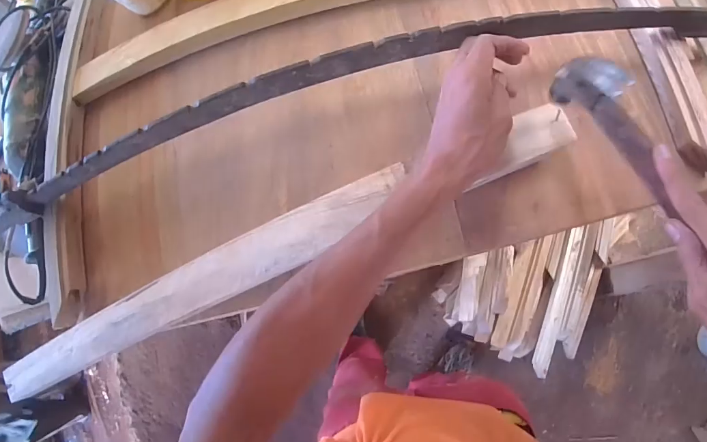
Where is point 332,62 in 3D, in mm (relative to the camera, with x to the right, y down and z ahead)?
(-23, -144, 365)

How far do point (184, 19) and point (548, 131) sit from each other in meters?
0.45

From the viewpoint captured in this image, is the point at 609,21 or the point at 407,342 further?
the point at 407,342

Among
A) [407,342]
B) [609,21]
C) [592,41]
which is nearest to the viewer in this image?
[609,21]

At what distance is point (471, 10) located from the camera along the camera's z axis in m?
0.45

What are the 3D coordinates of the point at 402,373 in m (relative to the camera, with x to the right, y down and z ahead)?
(0.168, 0.559, 1.463)

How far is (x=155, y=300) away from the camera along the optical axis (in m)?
0.39

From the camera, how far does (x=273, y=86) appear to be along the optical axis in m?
0.38

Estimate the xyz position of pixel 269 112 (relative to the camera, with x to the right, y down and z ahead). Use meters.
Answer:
(-0.097, -0.120, 0.452)

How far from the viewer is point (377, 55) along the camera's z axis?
0.37 metres

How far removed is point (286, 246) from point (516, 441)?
370 mm

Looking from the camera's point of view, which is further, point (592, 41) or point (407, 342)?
point (407, 342)

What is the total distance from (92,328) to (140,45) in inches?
13.39

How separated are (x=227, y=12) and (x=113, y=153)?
208 millimetres

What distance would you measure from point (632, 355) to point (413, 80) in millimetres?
1473

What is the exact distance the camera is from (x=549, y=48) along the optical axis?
41.9cm

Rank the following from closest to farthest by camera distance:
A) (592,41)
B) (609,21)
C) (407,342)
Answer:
1. (609,21)
2. (592,41)
3. (407,342)

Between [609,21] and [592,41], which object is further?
[592,41]

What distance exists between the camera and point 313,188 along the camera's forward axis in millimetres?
432

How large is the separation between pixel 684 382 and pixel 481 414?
56.64 inches

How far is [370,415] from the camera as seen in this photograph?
48.2cm

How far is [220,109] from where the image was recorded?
15.33 inches

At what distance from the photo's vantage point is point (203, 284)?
386 millimetres
